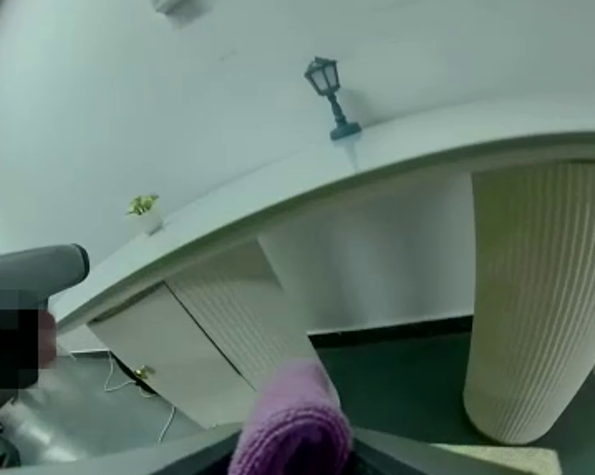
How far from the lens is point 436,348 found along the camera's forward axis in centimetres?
77.3

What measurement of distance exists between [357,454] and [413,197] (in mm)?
683

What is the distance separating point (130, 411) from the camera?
1021 millimetres

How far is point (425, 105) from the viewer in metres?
0.554

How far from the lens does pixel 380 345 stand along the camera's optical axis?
2.896 ft

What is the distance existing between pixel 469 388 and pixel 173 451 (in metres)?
0.721

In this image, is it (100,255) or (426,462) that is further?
(100,255)

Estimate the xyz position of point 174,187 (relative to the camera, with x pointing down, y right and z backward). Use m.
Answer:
(-0.178, -0.402, -0.798)

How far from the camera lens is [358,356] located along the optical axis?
874 mm

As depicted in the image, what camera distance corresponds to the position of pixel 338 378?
0.821 meters

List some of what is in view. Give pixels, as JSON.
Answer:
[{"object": "ribbed pedestal", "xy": [552, 292]}]

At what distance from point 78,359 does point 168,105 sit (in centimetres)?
272.2

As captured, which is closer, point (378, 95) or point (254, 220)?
point (254, 220)

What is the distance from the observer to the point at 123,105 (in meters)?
0.699

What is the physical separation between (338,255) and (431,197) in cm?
31.8

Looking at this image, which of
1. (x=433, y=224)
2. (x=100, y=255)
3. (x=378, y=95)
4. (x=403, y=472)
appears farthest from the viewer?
(x=100, y=255)

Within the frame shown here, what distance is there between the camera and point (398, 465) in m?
0.053

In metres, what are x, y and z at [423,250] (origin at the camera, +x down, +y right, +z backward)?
(0.028, 0.372, -0.707)
